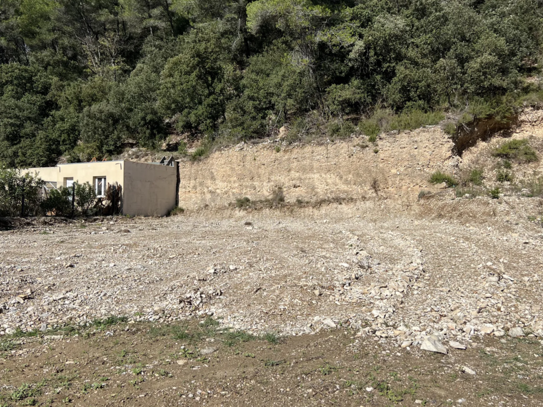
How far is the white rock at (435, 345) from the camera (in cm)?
429.9
